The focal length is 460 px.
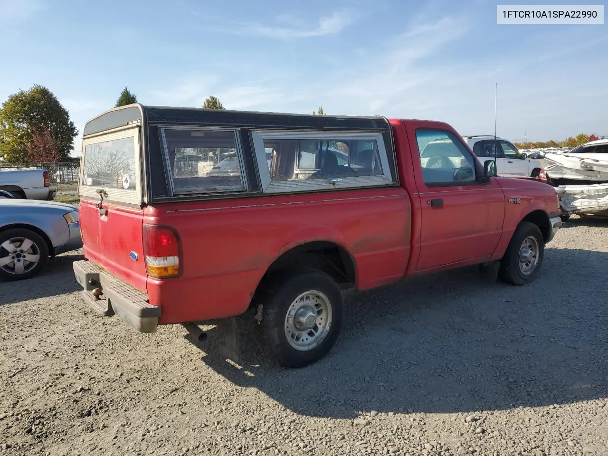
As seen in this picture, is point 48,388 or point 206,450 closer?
point 206,450

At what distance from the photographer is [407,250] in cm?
432

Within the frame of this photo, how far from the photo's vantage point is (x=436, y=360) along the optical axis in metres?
3.80

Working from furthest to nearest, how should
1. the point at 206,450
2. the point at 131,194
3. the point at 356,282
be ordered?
the point at 356,282
the point at 131,194
the point at 206,450

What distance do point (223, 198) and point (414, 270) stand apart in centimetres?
217

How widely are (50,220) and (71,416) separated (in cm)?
427

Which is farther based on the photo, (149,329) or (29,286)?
(29,286)

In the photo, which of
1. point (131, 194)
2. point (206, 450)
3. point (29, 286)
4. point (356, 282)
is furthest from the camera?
point (29, 286)

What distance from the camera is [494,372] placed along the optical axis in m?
3.57

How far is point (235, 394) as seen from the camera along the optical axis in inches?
132

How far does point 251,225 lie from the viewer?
328 cm

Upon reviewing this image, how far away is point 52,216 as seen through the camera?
6578 millimetres

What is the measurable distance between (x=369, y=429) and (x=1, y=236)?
568cm

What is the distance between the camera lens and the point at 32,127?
136ft

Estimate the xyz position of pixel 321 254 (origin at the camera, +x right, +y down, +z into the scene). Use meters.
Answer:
(0.16, 0.24, 4.07)

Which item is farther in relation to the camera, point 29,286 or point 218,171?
point 29,286

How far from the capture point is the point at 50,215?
259 inches

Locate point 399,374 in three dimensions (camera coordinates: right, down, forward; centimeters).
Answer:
(75, 115, 359)

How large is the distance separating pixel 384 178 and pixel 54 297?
420 cm

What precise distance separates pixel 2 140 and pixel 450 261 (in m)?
49.7

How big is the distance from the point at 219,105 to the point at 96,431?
40854 millimetres

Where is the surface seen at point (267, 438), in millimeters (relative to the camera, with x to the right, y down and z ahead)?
(-228, 1307, 2838)

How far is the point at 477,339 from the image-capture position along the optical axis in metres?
4.18
